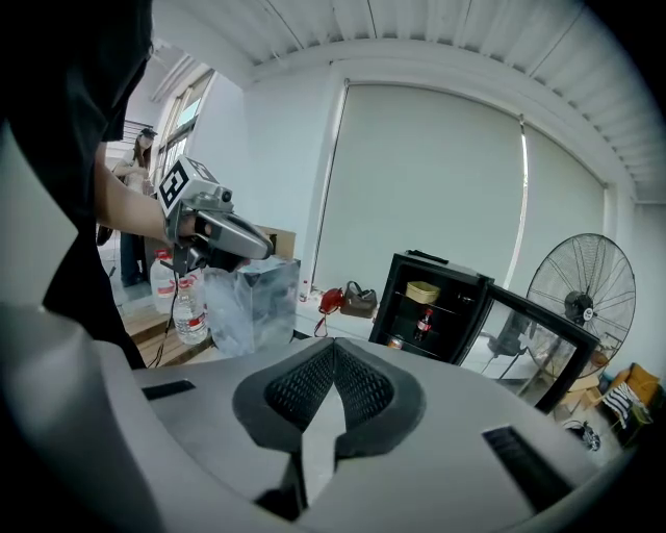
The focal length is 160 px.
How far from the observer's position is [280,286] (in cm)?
105.4

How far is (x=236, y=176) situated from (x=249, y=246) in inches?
68.26

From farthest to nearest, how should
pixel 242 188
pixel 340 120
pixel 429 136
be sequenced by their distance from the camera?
pixel 242 188, pixel 340 120, pixel 429 136

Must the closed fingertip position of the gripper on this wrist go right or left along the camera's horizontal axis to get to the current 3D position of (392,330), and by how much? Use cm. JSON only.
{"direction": "right", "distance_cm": 33.1}

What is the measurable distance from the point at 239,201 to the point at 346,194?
106.1cm

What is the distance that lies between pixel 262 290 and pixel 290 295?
375 millimetres

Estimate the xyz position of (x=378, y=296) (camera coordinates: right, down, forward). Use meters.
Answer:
(0.409, 0.297, 1.394)

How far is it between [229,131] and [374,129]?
64.24 inches

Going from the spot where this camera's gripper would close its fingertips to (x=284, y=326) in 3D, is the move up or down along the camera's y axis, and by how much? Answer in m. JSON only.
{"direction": "down", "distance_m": 0.469}

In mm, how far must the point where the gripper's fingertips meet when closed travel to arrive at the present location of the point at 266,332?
1092

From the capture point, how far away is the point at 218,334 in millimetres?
1031

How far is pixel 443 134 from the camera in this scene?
0.950 m

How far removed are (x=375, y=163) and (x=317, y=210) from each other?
63.8cm

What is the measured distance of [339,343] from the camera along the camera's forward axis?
10.2cm

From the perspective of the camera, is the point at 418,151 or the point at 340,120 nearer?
the point at 418,151

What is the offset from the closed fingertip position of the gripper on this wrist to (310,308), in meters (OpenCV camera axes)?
(-0.199, 0.349, 1.262)

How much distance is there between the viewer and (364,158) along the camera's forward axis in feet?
3.930

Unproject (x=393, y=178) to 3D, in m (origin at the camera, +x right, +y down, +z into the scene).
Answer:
(0.500, -0.708, 1.166)

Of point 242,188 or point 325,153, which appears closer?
point 325,153

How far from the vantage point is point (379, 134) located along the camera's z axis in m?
1.113

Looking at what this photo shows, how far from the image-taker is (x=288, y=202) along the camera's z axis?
4.038 ft

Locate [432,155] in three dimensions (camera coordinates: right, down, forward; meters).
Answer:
(0.820, -0.899, 1.027)

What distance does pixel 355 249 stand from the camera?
4.527 feet

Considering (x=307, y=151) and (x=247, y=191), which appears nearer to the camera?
(x=307, y=151)

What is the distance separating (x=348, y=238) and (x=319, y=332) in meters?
0.889

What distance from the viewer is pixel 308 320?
4.569 feet

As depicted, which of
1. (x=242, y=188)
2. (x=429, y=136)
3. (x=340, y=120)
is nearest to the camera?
(x=429, y=136)
